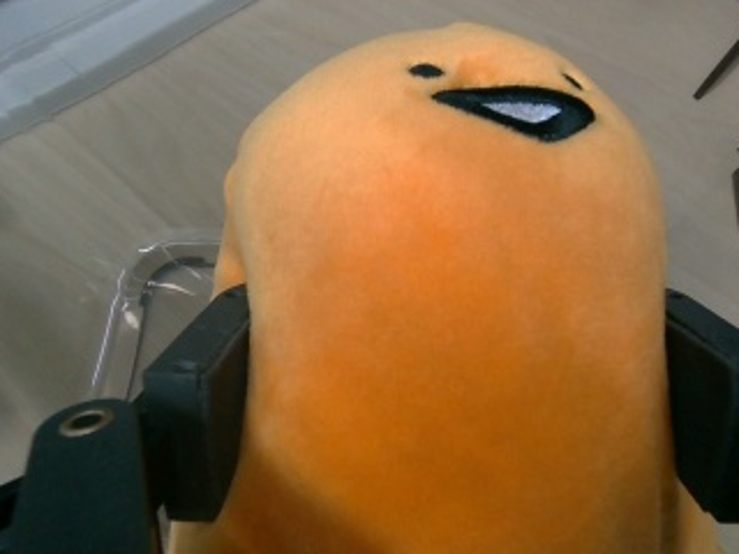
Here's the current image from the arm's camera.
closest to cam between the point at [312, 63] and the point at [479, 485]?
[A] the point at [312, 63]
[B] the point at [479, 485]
B
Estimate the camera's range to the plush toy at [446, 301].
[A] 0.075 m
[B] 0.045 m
A
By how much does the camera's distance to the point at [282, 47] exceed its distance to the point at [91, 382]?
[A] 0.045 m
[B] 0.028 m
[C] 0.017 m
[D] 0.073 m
A
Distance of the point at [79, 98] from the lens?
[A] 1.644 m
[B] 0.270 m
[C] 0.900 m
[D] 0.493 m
B
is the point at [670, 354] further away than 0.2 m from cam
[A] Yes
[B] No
B
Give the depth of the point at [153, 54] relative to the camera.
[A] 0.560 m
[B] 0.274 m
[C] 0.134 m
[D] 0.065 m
B
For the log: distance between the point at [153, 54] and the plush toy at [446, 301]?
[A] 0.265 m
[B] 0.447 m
A
